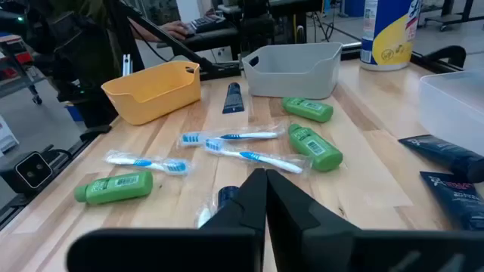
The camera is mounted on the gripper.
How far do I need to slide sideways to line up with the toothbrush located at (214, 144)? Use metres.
Looks like 0.057 metres left.

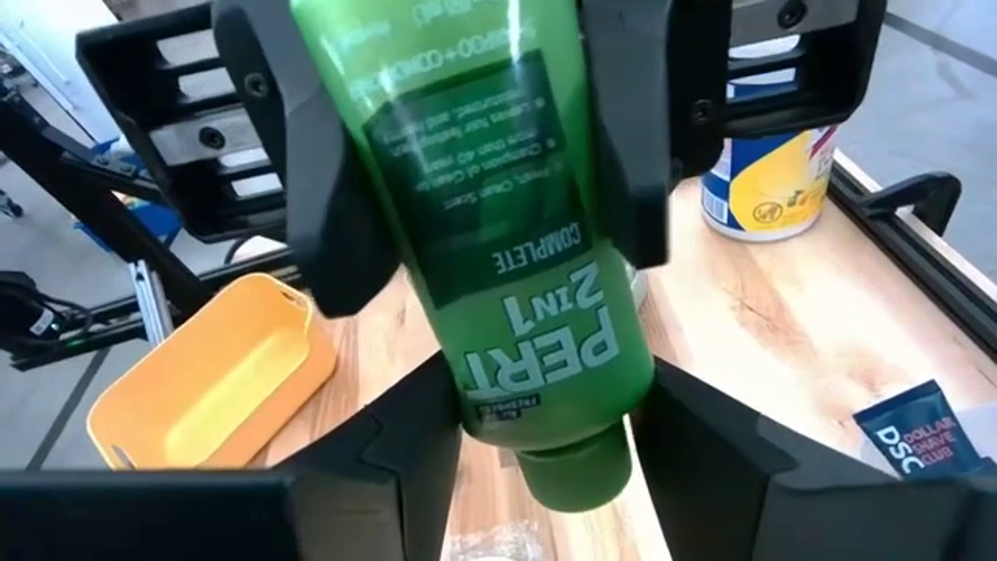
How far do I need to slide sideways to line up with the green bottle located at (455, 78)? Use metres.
Looks like 0.016 metres left.

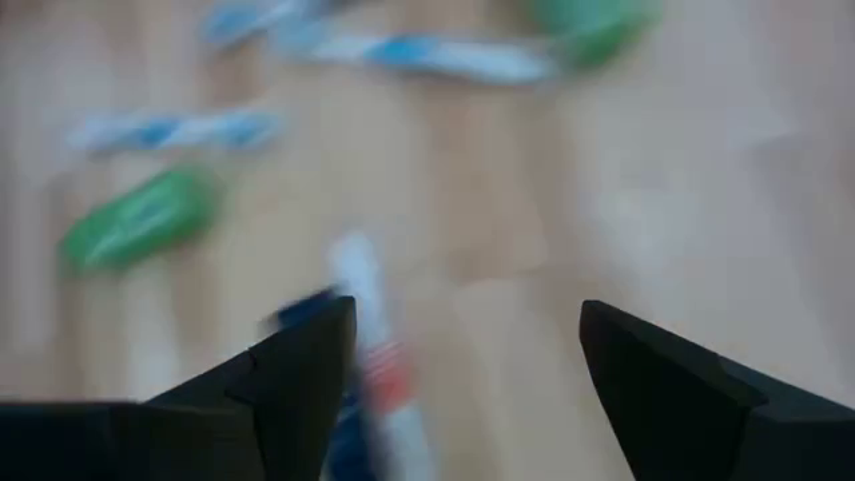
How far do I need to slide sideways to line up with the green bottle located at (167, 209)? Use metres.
Looks like 0.158 metres left.

